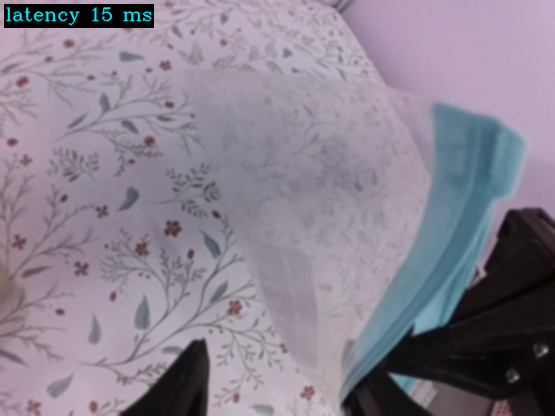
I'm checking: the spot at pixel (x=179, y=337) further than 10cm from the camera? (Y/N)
Y
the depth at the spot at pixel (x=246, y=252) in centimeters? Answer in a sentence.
It's roughly 30.0cm from the lens.
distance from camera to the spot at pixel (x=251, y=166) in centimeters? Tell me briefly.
Approximately 33.6cm.
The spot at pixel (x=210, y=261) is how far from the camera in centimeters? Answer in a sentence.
It's 27.5cm away.
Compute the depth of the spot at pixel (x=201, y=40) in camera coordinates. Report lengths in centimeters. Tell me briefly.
35.8cm from the camera.
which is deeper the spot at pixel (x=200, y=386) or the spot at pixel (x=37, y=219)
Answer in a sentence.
The spot at pixel (x=37, y=219) is further away.
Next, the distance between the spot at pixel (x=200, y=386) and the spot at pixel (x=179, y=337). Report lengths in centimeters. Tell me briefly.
Around 17.5cm, point to point.
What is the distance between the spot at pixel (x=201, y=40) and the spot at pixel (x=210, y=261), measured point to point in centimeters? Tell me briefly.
Around 29.6cm, point to point.
